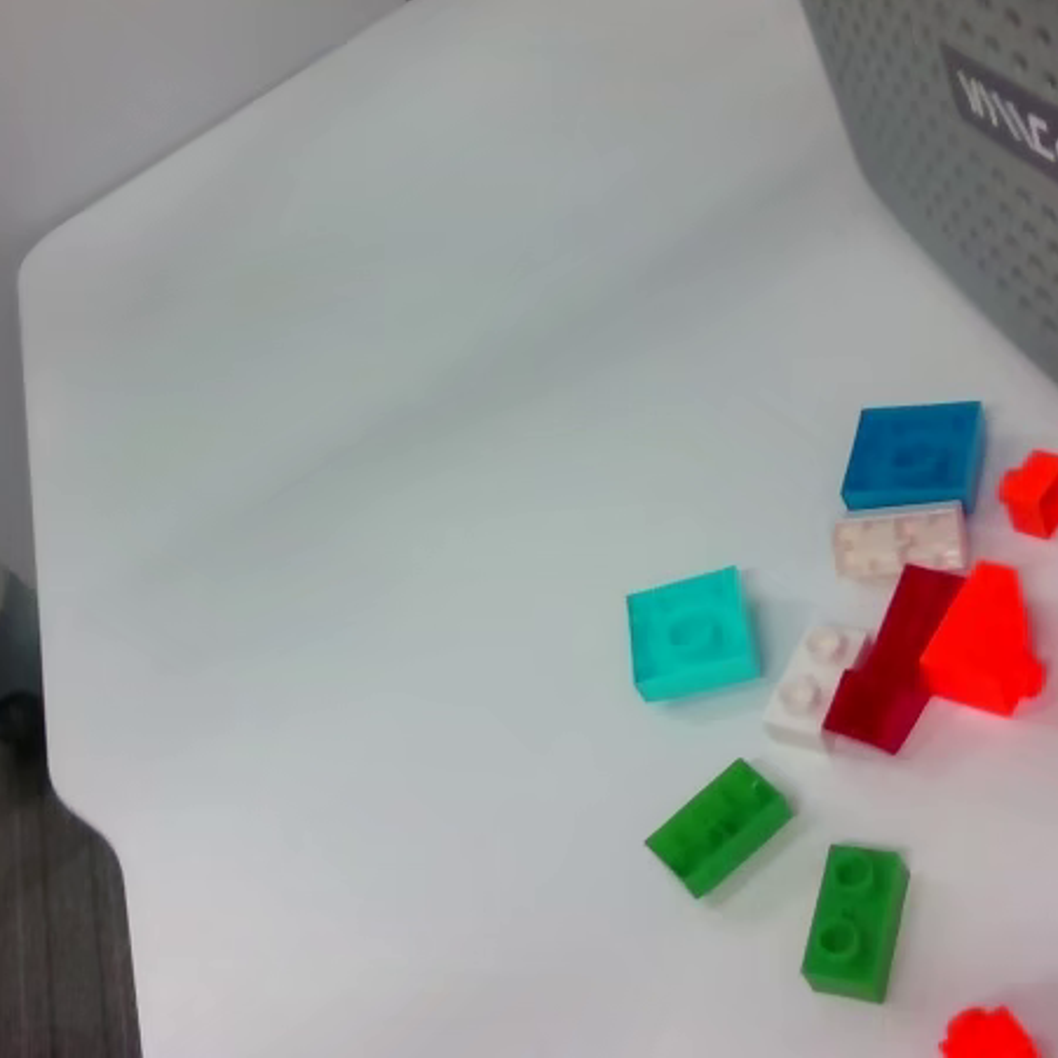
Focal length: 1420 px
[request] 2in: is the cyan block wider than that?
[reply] no
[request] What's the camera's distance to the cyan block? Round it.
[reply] 15in
